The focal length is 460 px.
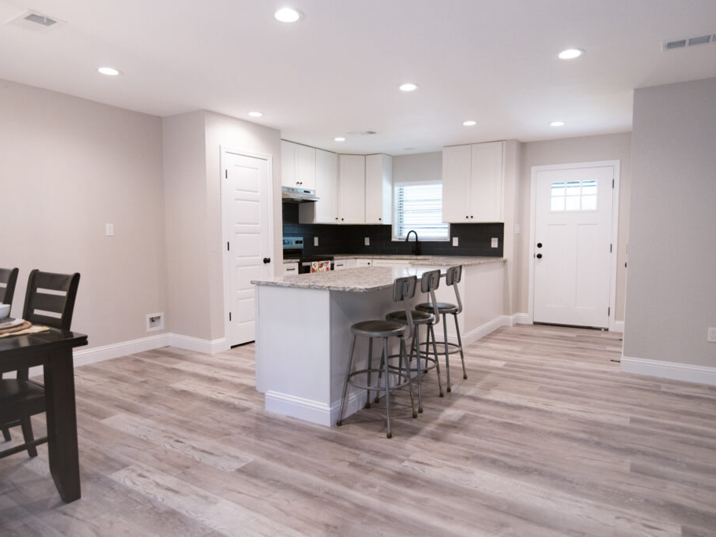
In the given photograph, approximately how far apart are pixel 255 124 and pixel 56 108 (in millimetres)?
1813

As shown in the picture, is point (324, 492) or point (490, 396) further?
point (490, 396)

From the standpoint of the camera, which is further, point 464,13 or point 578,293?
point 578,293

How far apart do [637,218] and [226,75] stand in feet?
11.5

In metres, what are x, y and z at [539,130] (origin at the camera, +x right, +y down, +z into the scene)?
(2.07, -1.58, 5.30)

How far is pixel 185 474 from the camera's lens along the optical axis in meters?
2.22

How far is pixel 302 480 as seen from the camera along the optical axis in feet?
7.18

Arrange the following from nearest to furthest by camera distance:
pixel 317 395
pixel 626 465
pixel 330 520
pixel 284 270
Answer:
pixel 330 520
pixel 626 465
pixel 317 395
pixel 284 270

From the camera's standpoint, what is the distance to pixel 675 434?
9.08ft

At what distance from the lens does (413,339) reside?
11.7 ft

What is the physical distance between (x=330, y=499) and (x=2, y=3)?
2.97 m

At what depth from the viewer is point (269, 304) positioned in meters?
2.99

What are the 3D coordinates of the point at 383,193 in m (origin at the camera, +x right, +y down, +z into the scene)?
(0.37, -1.08, 6.63)

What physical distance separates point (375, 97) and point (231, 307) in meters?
2.45

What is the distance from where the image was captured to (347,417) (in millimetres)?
2947

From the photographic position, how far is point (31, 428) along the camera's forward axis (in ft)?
7.94

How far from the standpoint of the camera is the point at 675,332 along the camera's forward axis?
12.5 feet

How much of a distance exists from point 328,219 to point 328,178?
0.59m

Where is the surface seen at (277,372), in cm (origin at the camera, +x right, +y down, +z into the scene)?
(-54, 69, 302)

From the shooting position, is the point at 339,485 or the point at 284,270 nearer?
the point at 339,485

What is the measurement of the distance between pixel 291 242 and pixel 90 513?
460 centimetres

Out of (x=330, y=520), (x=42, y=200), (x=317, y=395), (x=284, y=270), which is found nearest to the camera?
(x=330, y=520)

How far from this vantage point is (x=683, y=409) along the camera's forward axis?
317 cm
